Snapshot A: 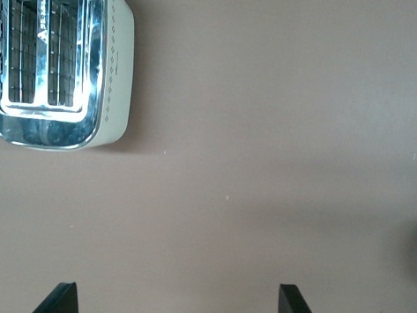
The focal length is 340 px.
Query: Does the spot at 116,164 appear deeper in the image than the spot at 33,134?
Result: yes
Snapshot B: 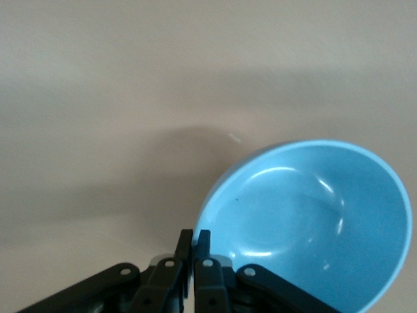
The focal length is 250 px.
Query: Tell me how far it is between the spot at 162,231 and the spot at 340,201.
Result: 16.4 cm
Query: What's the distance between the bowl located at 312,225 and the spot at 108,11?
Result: 22.0 cm
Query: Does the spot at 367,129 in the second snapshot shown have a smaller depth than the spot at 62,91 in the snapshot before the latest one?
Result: yes
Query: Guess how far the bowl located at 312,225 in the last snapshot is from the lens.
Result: 18.4 cm
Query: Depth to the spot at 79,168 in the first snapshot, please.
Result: 62.2 cm
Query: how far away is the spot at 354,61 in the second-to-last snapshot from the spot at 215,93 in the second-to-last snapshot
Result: 24.4 cm
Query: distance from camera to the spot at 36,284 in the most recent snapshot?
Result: 24.6 cm
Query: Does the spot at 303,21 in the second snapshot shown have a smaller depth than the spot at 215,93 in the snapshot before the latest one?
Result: yes
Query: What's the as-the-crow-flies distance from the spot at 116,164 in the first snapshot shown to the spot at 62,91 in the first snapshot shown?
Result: 18.5 cm
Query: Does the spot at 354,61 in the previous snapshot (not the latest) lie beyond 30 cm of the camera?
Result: yes
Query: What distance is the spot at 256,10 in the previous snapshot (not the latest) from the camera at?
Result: 59.6 cm
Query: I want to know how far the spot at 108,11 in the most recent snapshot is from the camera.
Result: 18.8 cm
